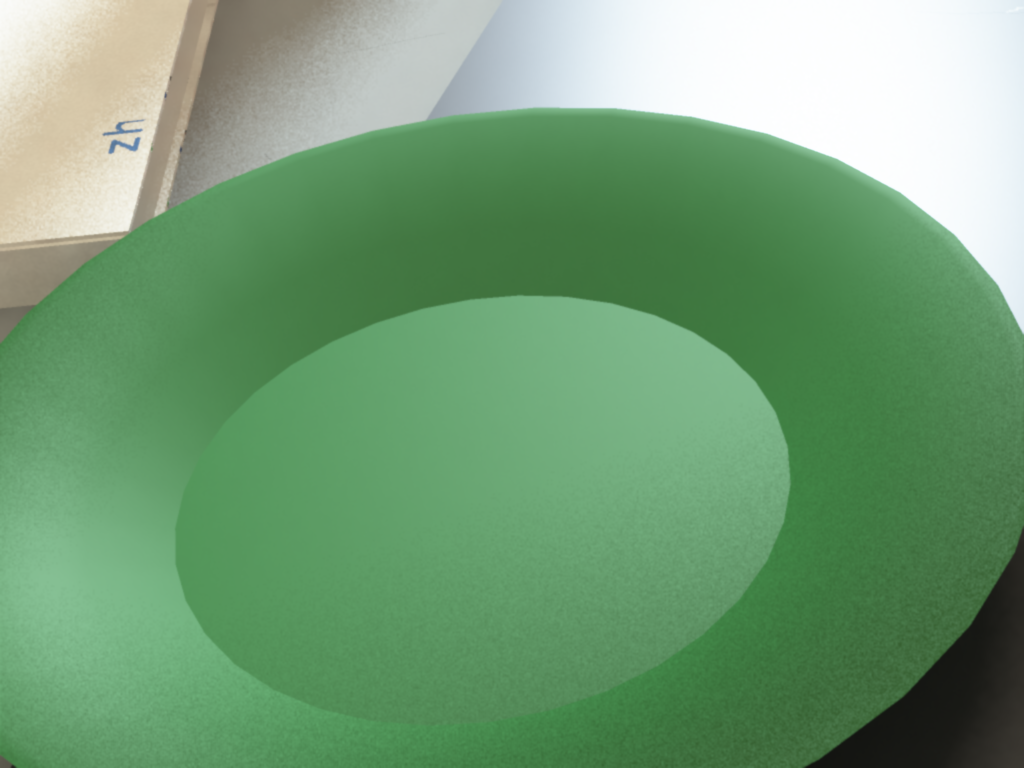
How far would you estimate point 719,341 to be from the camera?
374 millimetres

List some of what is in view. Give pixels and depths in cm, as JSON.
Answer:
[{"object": "plate", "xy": [503, 458], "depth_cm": 36.0}]

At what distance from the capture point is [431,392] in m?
0.375

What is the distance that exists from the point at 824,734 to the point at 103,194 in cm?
19.9

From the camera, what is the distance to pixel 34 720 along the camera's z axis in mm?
311

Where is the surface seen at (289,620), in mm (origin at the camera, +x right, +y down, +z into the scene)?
(-35, 37, 338)

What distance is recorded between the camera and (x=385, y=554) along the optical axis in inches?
13.62

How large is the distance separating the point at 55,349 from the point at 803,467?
13.2 cm

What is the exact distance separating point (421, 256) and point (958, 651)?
0.131m

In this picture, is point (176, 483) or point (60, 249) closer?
point (176, 483)

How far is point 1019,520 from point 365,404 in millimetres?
118

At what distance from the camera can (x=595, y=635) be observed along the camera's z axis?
1.070ft

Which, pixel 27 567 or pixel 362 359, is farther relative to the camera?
pixel 362 359

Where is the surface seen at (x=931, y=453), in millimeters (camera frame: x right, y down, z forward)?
(64, 11, 332)

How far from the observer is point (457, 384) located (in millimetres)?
376

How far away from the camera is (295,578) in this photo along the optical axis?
0.345 meters

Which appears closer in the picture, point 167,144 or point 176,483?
point 176,483

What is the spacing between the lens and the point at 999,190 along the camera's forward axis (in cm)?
40.4
